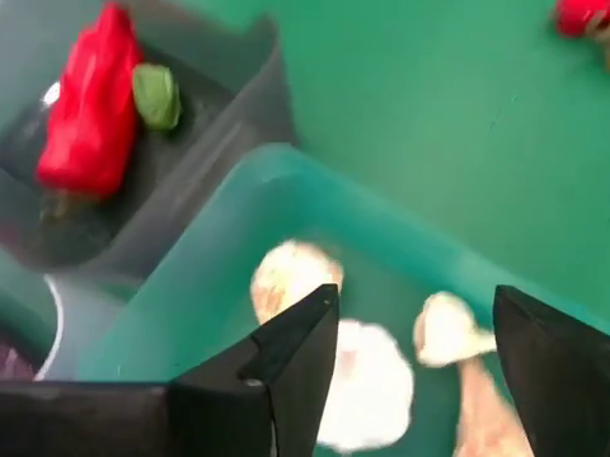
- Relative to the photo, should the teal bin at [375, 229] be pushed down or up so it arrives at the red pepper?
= up
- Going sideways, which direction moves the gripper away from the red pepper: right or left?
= right
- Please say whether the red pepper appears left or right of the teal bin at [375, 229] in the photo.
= left
